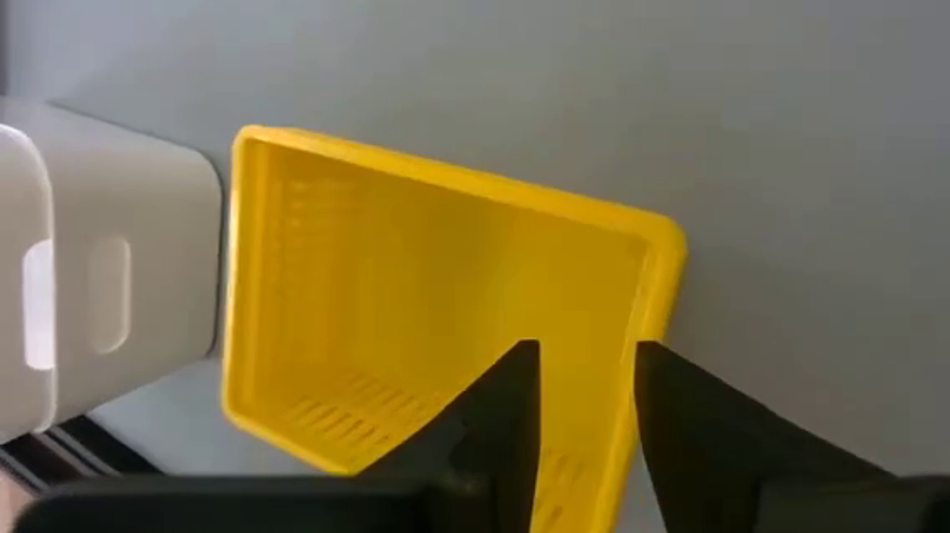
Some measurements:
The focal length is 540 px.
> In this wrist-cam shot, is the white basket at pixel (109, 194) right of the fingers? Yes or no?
No
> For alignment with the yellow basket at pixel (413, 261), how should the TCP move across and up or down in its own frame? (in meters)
Left: 0.070 meters; down: 0.029 meters
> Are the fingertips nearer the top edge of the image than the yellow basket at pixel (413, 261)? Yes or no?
No
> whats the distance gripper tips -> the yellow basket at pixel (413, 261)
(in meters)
0.164 meters
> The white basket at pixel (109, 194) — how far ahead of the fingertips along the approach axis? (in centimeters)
14.2 centimeters
